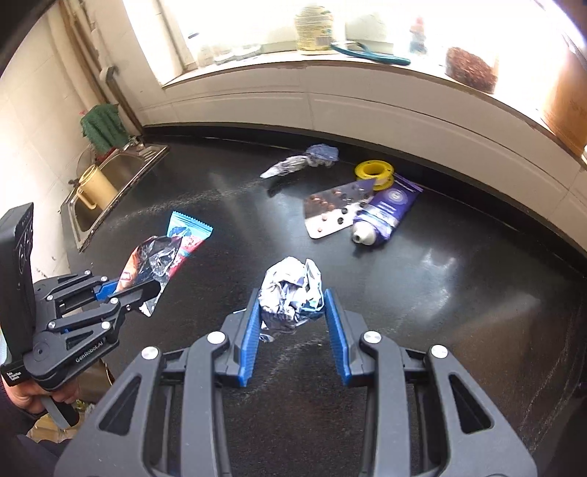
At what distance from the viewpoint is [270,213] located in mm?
327

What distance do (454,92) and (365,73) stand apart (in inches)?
4.77

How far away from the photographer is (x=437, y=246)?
25.1 cm

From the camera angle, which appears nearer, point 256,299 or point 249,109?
point 256,299

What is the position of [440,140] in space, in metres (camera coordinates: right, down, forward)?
(0.204, -0.141, 0.244)

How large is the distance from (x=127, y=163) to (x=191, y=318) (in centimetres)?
66.9

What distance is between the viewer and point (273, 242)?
299mm

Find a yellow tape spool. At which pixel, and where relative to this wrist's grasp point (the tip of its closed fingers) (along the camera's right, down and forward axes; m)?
[374, 170], offset (0.122, -0.146, 0.192)

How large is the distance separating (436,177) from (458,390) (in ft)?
1.04

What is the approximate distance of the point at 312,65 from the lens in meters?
0.25

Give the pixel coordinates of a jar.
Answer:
(315, 29)

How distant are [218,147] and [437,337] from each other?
0.54m

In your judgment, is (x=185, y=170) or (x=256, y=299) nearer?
(x=256, y=299)

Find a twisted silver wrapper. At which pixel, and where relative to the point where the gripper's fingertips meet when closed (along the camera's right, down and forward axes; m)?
[299,161], offset (0.006, -0.163, 0.213)

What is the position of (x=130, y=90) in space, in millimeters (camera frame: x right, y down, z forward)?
(-585, -537, 505)

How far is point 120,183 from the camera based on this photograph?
536mm

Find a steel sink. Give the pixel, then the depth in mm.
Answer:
(125, 167), 582 mm

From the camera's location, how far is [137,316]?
27.0 cm

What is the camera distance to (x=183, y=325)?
0.25m

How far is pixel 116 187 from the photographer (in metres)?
0.53

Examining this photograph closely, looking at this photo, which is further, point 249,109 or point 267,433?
point 249,109

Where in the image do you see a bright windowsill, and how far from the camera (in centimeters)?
[313,57], 25.3 centimeters

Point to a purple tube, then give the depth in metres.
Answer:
(385, 212), 0.275 metres
